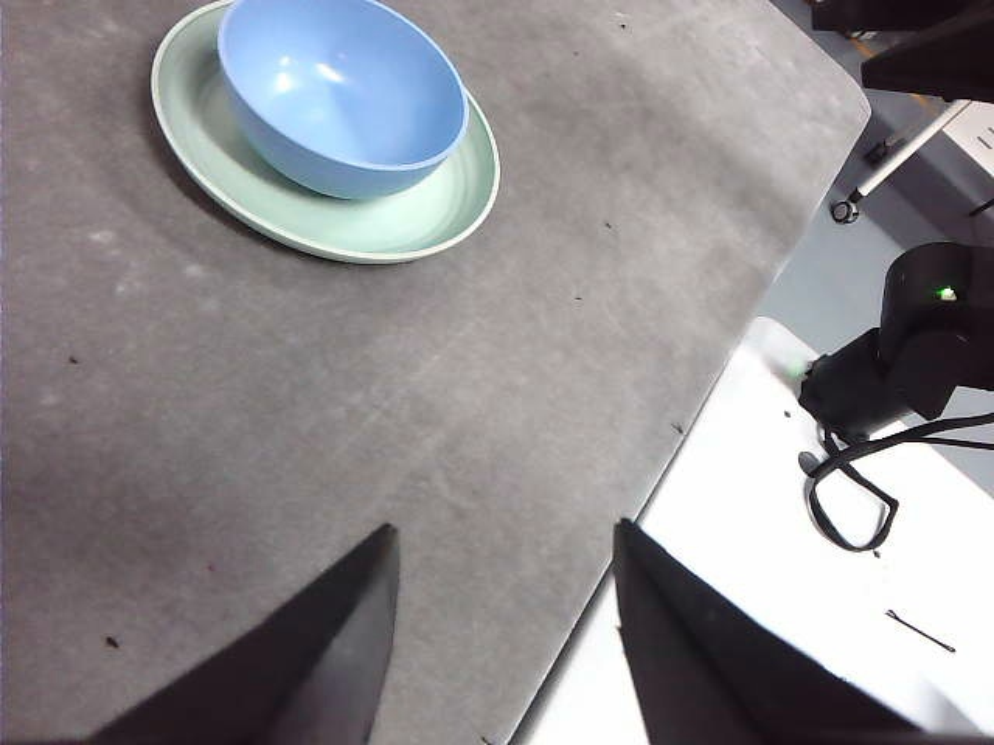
In this picture, the green plate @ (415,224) is left of the gripper or right? Tell me briefly. -> The green plate? left.
How far do I need to slide sideways to line up with the blue bowl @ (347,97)? Tell me briefly. -> Roughly 10.2 centimeters left.
How far ahead of your fingertips is the blue bowl, counting only the way the gripper faces? Tell me briefly. -> About 36.9 centimeters along the axis.
How far ahead, along the approach direction, is the green plate from the gripper fingers? Tell me briefly. -> 32.8 centimeters in the pointing direction.
